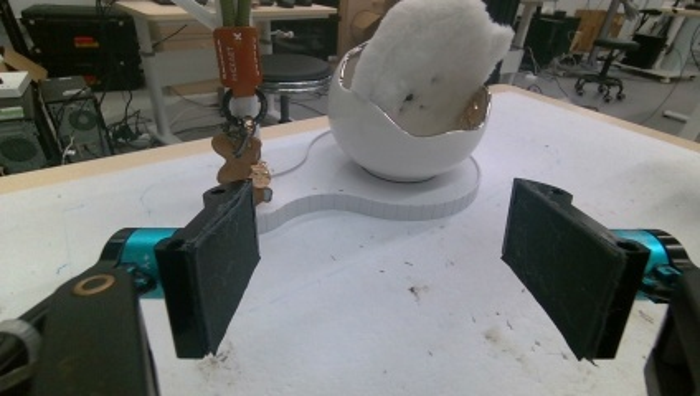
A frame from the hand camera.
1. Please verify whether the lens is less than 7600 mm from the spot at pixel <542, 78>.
Yes.
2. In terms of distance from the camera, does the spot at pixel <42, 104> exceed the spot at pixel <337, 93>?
Yes.
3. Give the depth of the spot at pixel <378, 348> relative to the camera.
191 mm.
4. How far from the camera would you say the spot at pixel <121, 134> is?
1748 mm.
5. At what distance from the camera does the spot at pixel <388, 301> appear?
219 mm.
